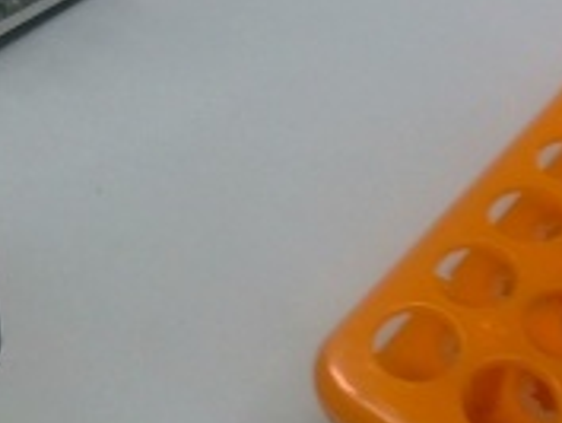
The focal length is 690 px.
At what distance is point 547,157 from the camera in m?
0.179

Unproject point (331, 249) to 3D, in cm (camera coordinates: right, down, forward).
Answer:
(1.7, 1.3, 23.3)

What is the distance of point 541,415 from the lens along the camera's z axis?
13.3 cm

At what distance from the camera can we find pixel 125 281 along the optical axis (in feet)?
0.791

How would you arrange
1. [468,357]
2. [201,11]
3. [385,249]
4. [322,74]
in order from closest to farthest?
[468,357] < [385,249] < [322,74] < [201,11]

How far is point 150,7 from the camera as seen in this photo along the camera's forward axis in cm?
37.7

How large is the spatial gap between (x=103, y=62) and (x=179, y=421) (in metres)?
0.210

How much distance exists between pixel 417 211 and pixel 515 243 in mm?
80

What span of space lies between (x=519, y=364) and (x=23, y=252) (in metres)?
0.191

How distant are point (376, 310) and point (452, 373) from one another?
0.023 meters

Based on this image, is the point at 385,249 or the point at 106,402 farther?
the point at 385,249

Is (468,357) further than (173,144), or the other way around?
(173,144)

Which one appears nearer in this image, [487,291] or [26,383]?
[487,291]

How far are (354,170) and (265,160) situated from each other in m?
0.036

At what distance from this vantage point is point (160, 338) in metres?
0.221

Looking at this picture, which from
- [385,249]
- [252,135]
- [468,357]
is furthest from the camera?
[252,135]

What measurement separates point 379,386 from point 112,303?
0.122 m

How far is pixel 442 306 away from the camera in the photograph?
0.151m

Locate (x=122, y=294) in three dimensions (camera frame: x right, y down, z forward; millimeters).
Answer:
(-55, 29, 237)

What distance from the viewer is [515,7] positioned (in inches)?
12.31

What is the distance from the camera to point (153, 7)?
376 mm

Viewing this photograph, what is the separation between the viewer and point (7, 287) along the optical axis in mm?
249

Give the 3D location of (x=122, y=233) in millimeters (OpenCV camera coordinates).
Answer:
(-59, 8, 258)
